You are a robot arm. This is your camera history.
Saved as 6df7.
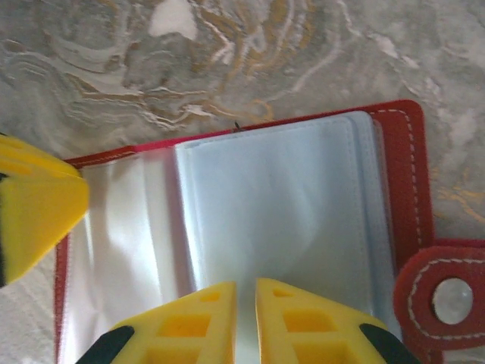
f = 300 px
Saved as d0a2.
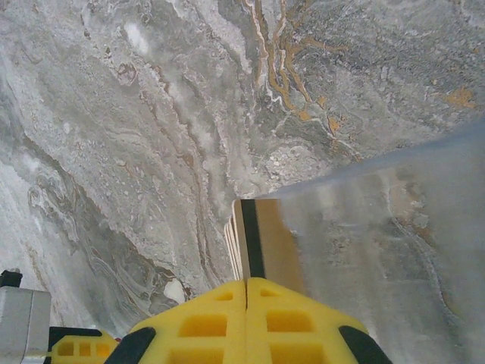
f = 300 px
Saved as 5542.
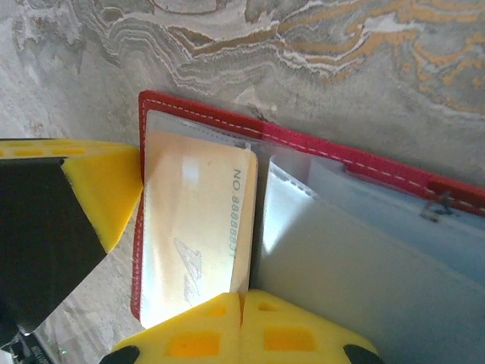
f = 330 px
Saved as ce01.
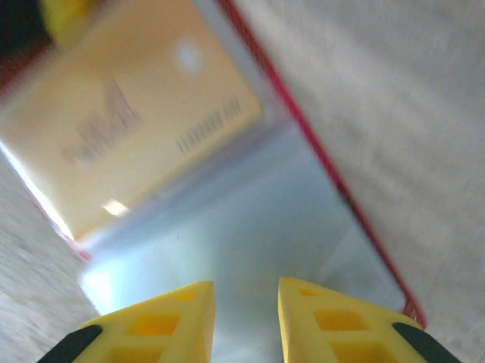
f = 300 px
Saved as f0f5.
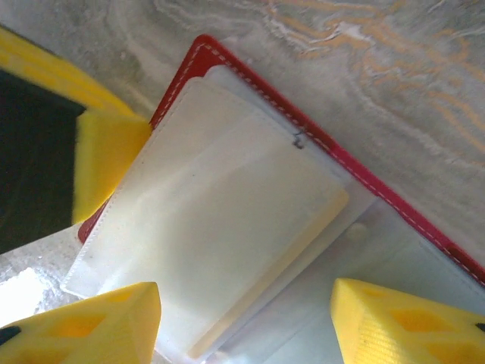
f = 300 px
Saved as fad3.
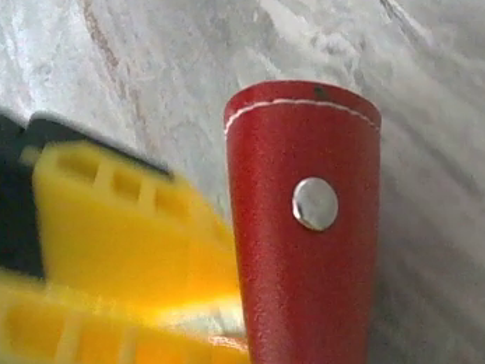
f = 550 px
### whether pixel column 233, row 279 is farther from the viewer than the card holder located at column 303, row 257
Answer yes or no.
Yes

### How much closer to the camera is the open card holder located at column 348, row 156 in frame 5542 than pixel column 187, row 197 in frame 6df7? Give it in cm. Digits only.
3.0

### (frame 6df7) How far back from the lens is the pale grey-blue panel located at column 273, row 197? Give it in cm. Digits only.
9.1

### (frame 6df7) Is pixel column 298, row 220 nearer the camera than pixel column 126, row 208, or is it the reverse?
pixel column 298, row 220

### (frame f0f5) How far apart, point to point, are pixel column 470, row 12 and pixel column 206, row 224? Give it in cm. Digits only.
9.4

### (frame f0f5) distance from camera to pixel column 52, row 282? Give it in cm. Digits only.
15.7

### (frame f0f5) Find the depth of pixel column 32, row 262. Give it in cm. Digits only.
16.1

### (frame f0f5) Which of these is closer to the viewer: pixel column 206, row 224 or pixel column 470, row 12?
pixel column 470, row 12

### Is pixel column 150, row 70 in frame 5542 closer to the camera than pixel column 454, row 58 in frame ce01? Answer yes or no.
No

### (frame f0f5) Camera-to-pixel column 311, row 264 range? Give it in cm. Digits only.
9.7

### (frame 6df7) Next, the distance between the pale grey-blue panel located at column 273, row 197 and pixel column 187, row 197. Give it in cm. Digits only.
3.3

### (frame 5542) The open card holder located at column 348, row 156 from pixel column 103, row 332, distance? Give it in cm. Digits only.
20.2

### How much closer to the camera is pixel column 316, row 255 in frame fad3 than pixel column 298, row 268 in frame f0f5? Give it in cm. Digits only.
2.5

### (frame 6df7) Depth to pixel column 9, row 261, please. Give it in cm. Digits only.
9.2

